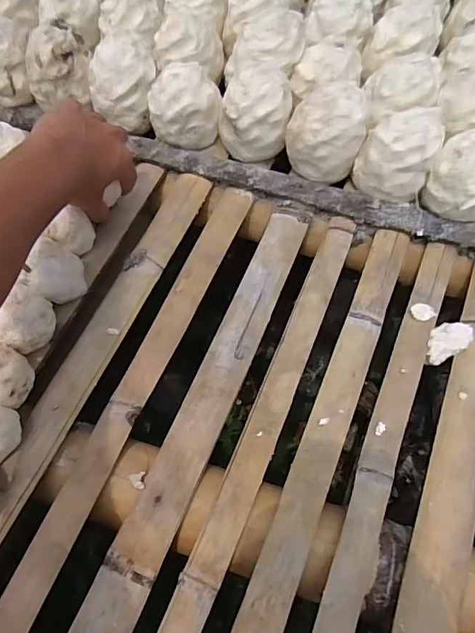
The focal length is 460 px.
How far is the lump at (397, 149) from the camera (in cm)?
49.8
